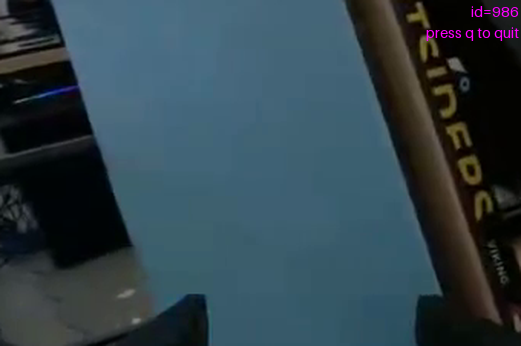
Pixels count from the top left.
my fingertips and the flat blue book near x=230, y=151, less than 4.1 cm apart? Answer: No.
